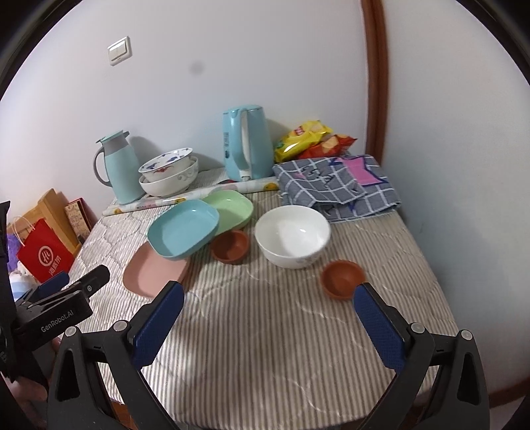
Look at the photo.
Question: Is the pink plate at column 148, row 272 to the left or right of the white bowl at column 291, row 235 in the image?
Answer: left

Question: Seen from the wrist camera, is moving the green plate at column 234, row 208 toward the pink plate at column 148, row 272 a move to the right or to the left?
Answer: left

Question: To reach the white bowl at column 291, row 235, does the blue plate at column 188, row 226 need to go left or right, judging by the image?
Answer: right

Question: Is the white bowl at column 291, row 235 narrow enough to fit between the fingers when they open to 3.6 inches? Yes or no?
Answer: no

